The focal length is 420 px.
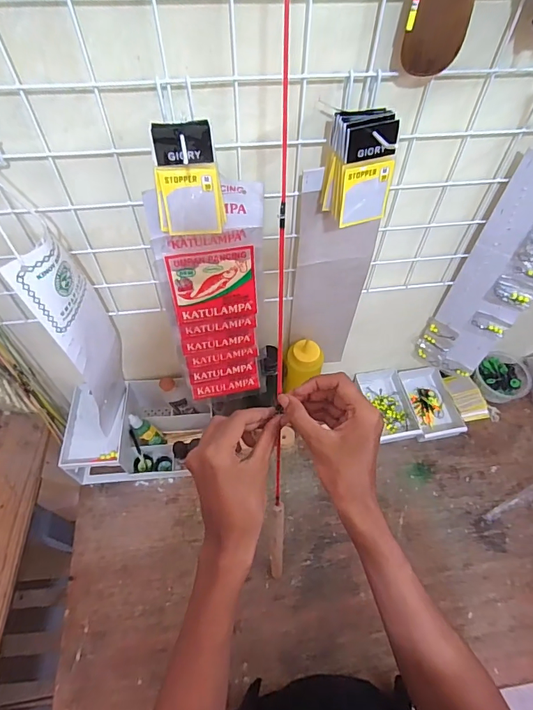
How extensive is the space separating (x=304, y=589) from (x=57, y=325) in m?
0.524

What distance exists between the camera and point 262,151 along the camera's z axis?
1.378ft

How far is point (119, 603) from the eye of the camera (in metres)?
0.650

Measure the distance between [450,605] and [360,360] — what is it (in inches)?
19.41

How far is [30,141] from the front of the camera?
1.261 ft

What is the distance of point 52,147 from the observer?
39.0cm

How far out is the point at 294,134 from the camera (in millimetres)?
403

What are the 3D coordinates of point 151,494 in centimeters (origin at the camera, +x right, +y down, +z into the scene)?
(-19.3, 23.4, 73.5)

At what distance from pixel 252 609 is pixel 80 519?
30.8cm

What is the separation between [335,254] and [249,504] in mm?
310

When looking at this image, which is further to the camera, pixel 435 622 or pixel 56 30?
pixel 435 622

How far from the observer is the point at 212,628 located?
367mm

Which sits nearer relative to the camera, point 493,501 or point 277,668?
point 277,668

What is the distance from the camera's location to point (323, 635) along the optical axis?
632 mm

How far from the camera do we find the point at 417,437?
2.515 feet

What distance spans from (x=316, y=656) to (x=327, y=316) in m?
0.488

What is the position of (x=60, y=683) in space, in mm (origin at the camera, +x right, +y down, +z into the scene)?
(-273, 437, 595)

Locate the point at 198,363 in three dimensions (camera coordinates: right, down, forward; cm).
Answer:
(-9.4, 1.1, 59.8)

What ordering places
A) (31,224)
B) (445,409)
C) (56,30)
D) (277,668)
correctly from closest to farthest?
(56,30), (31,224), (277,668), (445,409)

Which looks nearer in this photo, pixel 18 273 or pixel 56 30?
pixel 56 30

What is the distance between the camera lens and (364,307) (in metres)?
0.942

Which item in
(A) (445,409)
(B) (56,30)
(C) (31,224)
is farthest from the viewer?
(A) (445,409)

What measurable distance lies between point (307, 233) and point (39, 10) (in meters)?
0.301
